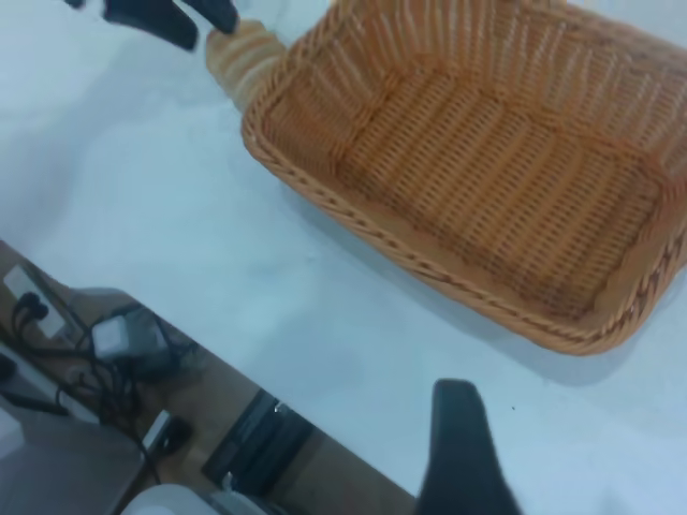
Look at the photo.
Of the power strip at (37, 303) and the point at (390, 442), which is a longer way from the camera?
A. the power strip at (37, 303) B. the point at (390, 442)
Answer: A
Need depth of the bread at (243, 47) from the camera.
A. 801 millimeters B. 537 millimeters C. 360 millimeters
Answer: B
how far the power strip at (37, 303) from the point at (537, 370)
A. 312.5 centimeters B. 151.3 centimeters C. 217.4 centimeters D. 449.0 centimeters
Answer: B
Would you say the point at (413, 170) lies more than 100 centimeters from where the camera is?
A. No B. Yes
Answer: A
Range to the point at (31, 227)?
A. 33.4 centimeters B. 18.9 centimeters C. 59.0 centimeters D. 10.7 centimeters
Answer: C
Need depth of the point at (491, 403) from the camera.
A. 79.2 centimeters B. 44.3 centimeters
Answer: B
